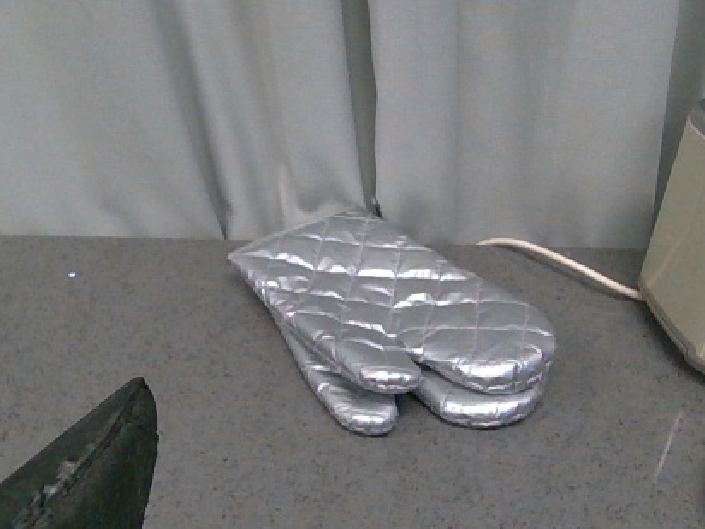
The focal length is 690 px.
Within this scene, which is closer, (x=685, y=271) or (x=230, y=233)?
(x=685, y=271)

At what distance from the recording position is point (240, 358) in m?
0.537

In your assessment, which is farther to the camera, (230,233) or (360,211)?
(230,233)

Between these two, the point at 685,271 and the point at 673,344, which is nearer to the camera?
the point at 685,271

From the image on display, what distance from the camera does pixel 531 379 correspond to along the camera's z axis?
1.539 ft

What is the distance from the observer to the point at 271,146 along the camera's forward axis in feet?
2.135

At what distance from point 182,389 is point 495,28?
386 mm

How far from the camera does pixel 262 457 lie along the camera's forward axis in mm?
453

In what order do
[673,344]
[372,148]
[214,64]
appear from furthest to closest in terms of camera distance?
[372,148], [214,64], [673,344]

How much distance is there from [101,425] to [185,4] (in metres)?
0.554

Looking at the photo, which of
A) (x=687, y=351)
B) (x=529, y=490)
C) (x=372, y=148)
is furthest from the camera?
(x=372, y=148)

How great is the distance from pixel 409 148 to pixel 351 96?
70mm

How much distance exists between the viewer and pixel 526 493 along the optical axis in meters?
0.429

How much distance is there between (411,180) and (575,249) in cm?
18.6

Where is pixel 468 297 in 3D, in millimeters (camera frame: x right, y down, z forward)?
(91, 26, 539)

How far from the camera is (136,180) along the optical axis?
66.0 centimetres

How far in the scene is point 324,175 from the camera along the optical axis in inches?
25.48

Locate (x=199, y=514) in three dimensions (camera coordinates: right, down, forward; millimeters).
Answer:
(-93, 152, 415)

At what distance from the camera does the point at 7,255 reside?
65.9cm

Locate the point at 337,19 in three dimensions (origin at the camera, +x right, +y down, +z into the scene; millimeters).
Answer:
(-12, -203, 568)

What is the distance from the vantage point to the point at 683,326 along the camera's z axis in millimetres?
522

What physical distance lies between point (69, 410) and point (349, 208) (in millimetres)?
306

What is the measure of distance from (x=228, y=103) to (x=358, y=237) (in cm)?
17.0
